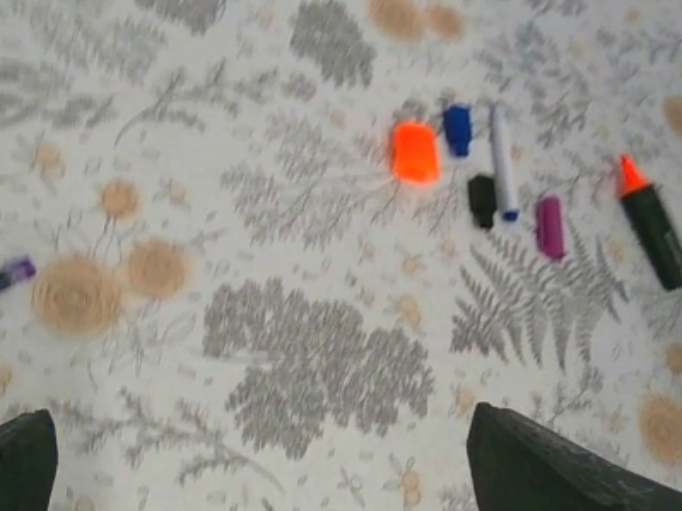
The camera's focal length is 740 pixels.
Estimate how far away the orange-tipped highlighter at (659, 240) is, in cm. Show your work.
Actual span ≈ 9.6 cm
Endpoints: (621, 159), (681, 285)
Span in pixels = √((681 − 621)² + (285 − 159)²) = 140 px
Depth = focal length × actual span ÷ span in pixels = 740 × 9.6 ÷ 140 = 50.7 cm
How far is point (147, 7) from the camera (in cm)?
39.5
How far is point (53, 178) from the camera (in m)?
0.344
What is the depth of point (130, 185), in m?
0.360
